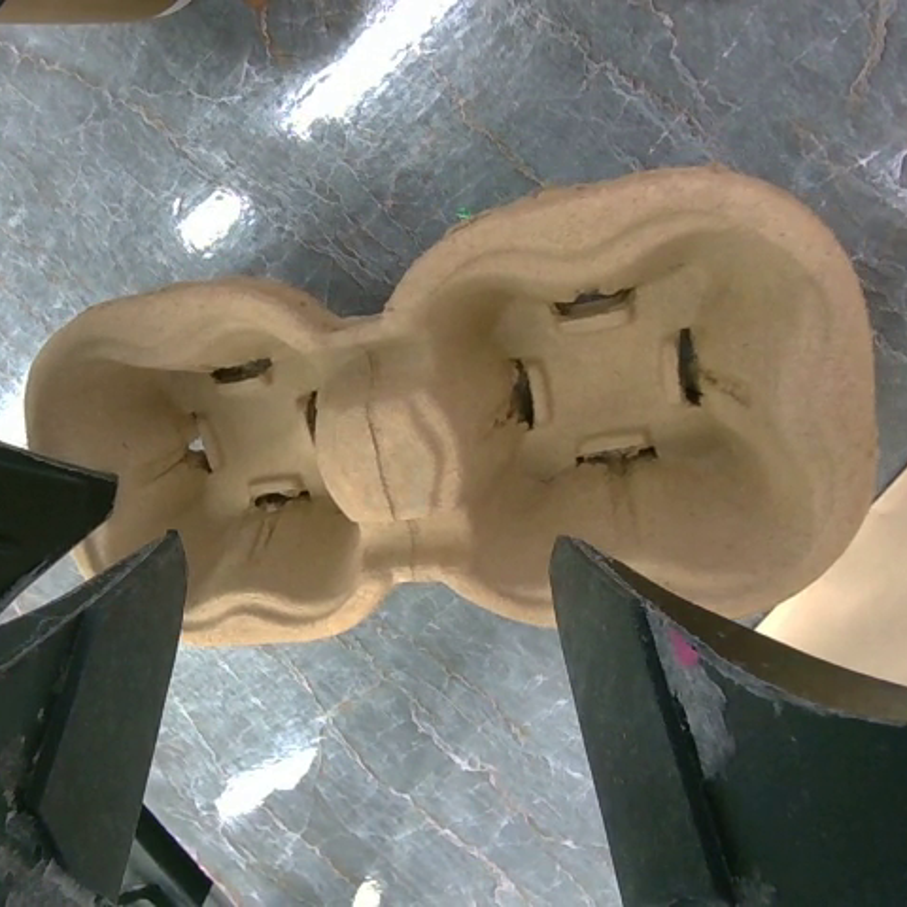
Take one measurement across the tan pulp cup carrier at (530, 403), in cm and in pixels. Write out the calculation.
True size ≈ 21.4 cm
Edge pixels: (29, 431), (871, 384)
Size in the image = √((871 − 29)² + (431 − 384)²) = 843 px
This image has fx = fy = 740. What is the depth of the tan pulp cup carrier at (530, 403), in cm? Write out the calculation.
Depth = focal length × true size / size in the image = 740 × 21.4 / 843 = 18.8 cm
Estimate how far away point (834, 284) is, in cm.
14.8
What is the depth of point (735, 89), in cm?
18.5
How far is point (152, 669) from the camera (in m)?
0.127
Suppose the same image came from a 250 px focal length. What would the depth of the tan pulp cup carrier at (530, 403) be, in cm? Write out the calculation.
Depth = focal length × true size / size in the image = 250 × 21.4 / 843 = 6.3 cm
